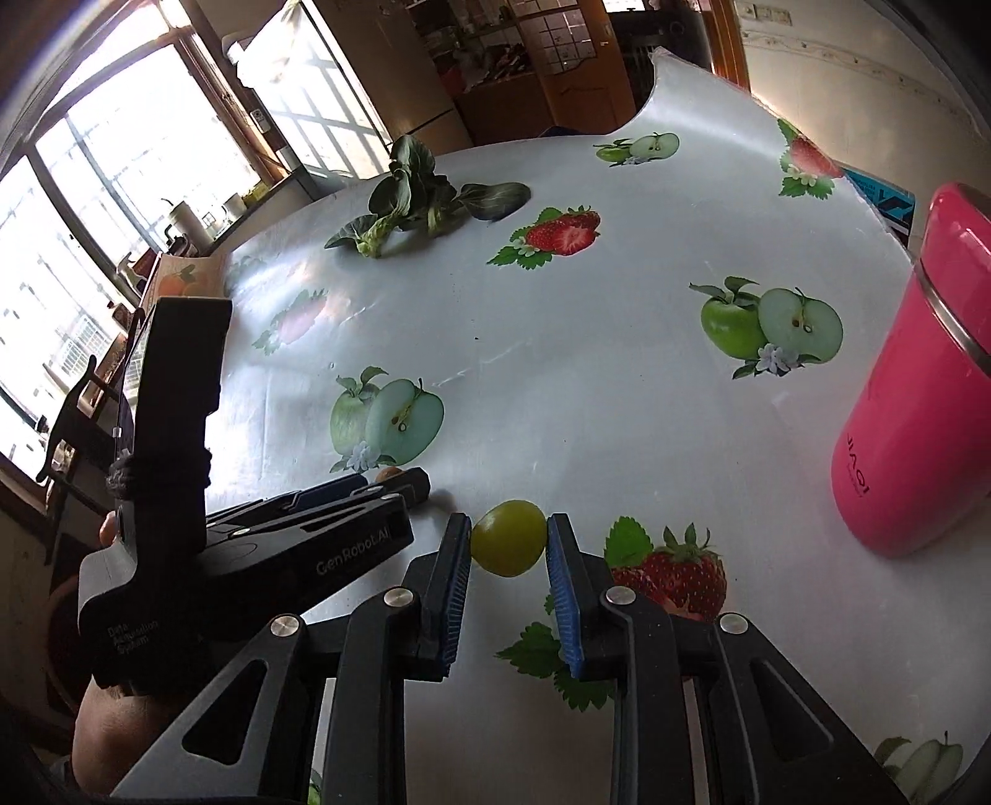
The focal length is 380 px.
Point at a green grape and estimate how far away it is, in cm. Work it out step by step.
Location: (506, 537)
Endpoints: (508, 500), (508, 577)
Size in the image = 577 - 500 = 77 px
True size: about 2.4 cm
Depth = focal length * true size / size in the image = 380 * 2.4 / 77 = 11.8 cm
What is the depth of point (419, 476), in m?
0.201
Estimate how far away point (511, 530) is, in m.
0.111
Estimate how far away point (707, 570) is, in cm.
12.9
